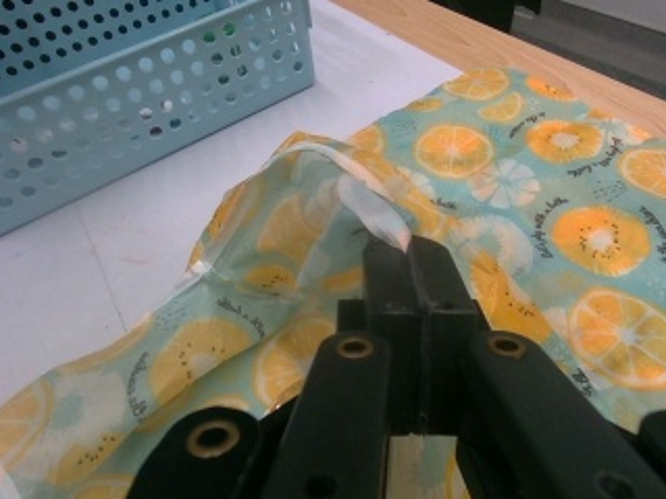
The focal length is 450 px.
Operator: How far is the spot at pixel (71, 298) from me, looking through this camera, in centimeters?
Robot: The distance between the camera and the spot at pixel (71, 298) comes out to 27.3 centimetres.
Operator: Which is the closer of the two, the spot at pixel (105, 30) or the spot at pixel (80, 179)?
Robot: Between the spot at pixel (105, 30) and the spot at pixel (80, 179), the one more in the foreground is the spot at pixel (80, 179).
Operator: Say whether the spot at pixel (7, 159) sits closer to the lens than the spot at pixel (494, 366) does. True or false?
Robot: False.
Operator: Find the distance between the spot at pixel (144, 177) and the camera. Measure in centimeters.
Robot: Measured from the camera, the spot at pixel (144, 177) is 33.3 centimetres away.
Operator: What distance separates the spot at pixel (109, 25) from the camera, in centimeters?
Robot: From the viewpoint of this photo, the spot at pixel (109, 25) is 44.0 centimetres away.
